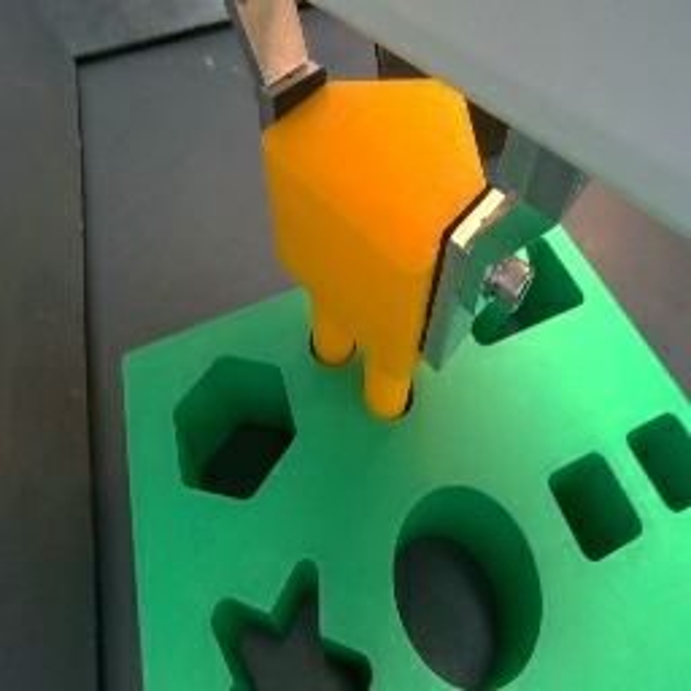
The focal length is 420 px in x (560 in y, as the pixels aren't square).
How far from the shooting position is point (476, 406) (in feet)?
0.597

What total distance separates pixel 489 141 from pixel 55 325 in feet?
1.042

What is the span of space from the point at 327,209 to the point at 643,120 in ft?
0.252

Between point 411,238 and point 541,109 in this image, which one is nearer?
point 541,109

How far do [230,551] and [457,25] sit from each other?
0.471 ft

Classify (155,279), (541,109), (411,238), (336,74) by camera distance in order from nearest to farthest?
(541,109) < (411,238) < (155,279) < (336,74)

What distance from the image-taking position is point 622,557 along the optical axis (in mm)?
154

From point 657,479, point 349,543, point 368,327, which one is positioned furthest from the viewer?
point 657,479

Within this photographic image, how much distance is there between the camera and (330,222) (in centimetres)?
12.2

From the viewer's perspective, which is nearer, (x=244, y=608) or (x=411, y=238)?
(x=411, y=238)

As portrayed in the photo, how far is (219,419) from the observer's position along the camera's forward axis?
21.5 centimetres

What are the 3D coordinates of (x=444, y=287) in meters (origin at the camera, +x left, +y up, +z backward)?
(-0.028, 0.012, -0.112)

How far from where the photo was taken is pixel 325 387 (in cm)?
18.7

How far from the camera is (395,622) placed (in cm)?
14.6

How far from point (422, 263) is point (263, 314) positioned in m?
0.113

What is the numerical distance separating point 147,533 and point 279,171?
113 millimetres

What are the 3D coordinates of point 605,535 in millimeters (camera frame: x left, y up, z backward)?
(-115, -60, -179)

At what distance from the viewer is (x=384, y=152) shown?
0.409 ft

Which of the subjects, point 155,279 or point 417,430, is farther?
point 155,279

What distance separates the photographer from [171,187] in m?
0.319

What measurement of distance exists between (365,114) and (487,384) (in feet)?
0.339

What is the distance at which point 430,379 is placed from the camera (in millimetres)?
188

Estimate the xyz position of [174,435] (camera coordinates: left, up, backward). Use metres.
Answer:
(0.069, -0.028, -0.177)
